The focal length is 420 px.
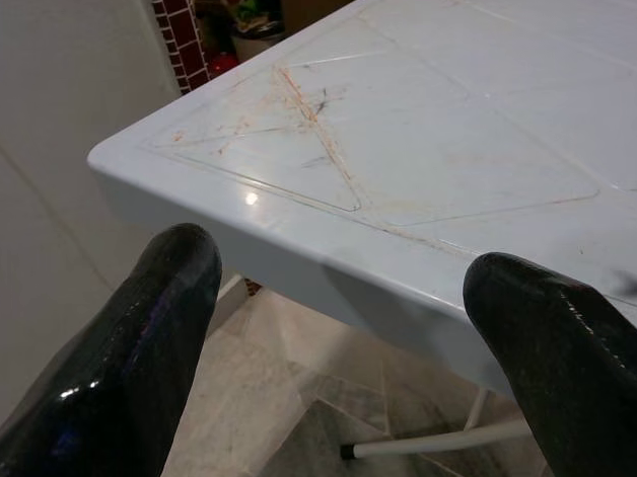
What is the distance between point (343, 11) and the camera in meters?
0.498

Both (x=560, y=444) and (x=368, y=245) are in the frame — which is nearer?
(x=560, y=444)

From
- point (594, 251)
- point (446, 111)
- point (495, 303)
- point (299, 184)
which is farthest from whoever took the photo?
point (446, 111)

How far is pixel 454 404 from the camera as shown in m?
0.879

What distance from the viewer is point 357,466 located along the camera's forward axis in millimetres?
822

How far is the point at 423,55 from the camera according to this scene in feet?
1.206

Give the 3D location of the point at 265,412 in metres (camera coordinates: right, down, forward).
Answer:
(-0.118, 0.390, 0.919)

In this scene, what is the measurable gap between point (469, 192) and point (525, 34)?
0.846ft

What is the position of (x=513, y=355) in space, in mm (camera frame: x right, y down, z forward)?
(41, 24, 85)

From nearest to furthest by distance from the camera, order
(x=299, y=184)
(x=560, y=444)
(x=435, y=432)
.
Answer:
(x=560, y=444)
(x=299, y=184)
(x=435, y=432)

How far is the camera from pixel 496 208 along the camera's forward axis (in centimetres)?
20.5

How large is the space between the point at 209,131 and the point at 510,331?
26.3cm

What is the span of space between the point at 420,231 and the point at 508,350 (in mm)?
115

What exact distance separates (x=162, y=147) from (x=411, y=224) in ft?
0.610

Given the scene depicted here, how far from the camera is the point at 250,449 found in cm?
86.6

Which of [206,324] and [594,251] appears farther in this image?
[594,251]

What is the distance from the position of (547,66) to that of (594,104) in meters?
0.071

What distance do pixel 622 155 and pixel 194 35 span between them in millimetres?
732

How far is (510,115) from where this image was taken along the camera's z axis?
270mm

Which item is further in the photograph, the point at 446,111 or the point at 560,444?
the point at 446,111

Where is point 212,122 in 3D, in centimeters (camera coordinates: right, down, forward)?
(-8.0, -8.8, 31.0)

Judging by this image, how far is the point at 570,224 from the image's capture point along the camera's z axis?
19.1 centimetres

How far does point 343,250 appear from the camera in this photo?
0.640 ft
